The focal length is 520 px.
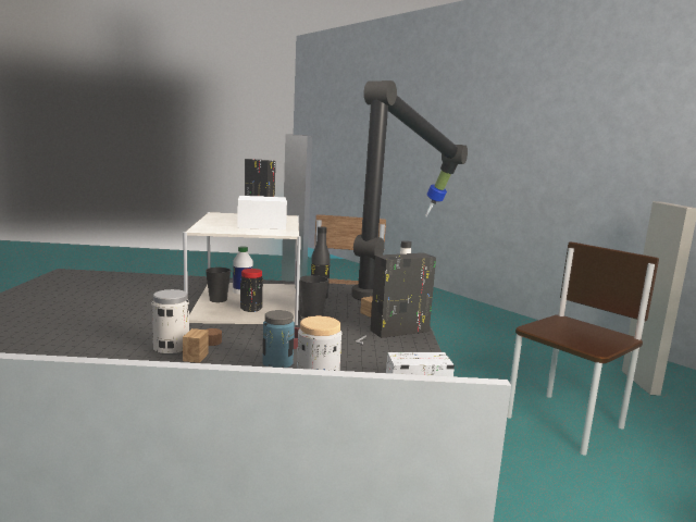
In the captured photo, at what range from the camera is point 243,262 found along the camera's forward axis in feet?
5.38

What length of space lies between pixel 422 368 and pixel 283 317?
31.6 centimetres

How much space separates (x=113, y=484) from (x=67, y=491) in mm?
77

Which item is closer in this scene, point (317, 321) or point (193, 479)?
point (193, 479)

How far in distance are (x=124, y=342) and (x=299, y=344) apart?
49.6 cm

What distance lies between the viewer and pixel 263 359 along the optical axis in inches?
45.29

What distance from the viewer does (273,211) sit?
1.46m

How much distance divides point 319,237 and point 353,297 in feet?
0.75

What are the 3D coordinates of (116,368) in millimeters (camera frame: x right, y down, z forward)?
(-354, 164, 797)

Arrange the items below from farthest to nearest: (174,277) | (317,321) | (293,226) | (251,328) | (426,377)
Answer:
(174,277) → (293,226) → (251,328) → (317,321) → (426,377)

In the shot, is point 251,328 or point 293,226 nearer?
point 251,328

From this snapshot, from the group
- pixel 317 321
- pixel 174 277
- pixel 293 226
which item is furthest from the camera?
pixel 174 277

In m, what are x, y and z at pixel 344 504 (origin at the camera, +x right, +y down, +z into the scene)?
(-0.006, 0.396, 0.847)

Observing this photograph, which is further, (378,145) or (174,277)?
(174,277)

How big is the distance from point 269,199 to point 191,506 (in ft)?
2.80

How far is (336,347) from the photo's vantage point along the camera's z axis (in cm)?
102.1

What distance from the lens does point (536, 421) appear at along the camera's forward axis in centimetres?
254.4

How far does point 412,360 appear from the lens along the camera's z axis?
3.502 ft

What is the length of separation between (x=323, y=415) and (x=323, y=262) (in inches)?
34.37

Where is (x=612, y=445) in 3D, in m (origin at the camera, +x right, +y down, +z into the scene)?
(1.207, 0.840, 2.369)

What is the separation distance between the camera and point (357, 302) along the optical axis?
1.67m

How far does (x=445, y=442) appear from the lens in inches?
32.37

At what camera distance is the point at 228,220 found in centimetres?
158.6
